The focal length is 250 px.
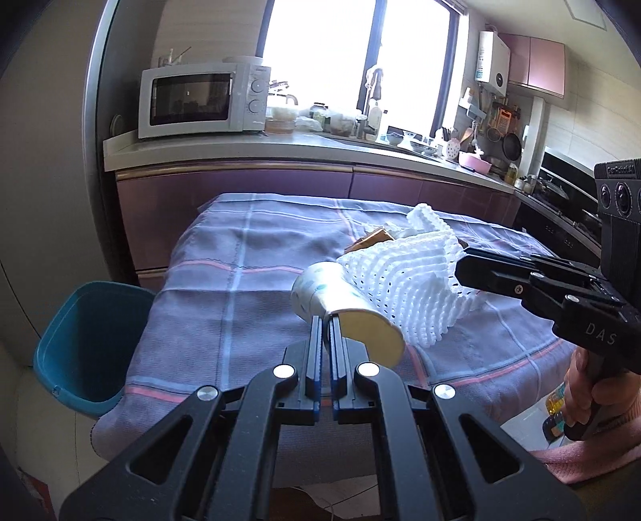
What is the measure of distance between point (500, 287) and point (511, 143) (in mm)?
2319

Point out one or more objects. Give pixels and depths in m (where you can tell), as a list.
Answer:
- blue bin (84, 341)
- cloth-covered table (240, 281): 0.252 m
- white paper cup (341, 309): 0.122 m

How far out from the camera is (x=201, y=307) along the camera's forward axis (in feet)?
0.687

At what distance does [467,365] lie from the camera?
0.655ft

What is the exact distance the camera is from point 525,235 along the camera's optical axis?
59.8cm

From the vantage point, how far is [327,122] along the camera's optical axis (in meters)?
1.147

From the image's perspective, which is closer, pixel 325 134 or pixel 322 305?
pixel 322 305

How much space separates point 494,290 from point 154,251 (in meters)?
0.791

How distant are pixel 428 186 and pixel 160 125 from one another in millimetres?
1032

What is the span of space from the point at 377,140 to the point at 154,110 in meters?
1.148

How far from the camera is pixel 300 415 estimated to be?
6.5 cm

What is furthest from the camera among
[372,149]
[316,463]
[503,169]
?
[503,169]

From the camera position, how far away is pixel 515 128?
1.429 metres

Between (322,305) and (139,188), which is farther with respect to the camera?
(139,188)

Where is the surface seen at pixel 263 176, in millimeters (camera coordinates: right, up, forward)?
(-166, 230, 646)

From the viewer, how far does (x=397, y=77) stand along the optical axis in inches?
49.62

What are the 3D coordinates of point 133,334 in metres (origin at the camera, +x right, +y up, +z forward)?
(-0.309, -0.122, 0.300)

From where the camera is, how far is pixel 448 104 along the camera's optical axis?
4.779ft
